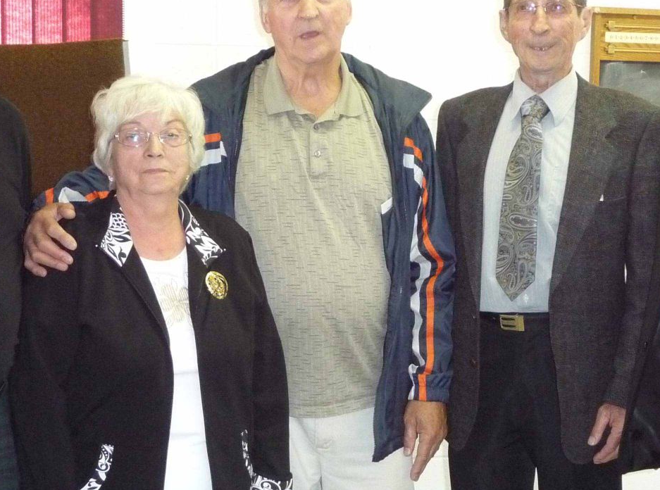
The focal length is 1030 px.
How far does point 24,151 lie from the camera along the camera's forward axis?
79.9 inches

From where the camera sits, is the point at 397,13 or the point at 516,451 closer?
the point at 516,451

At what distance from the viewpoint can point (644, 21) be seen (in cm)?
358

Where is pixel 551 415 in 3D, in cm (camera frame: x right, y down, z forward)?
(46, 35, 212)

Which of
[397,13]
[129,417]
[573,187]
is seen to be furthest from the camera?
[397,13]

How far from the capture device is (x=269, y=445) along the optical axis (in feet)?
6.30

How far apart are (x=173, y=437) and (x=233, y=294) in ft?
0.90

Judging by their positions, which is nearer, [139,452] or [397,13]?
[139,452]

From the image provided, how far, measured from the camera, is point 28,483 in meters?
1.71

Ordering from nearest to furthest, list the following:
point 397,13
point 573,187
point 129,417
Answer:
point 129,417
point 573,187
point 397,13

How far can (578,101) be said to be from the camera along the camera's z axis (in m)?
2.20

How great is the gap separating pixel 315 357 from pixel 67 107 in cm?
117

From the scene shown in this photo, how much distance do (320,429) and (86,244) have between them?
64 centimetres

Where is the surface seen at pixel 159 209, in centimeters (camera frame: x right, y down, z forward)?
(-30, -6, 181)

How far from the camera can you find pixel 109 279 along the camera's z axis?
173 centimetres

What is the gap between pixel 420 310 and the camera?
84.4 inches

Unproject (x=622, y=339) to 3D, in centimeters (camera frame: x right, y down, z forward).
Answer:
(60, 20, 211)

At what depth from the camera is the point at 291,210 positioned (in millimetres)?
2059

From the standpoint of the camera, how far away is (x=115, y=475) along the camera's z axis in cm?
171

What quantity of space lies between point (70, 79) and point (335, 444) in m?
1.32

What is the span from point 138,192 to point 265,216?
1.09 feet

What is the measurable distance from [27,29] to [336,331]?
5.58 ft

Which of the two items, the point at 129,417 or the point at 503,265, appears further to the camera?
the point at 503,265
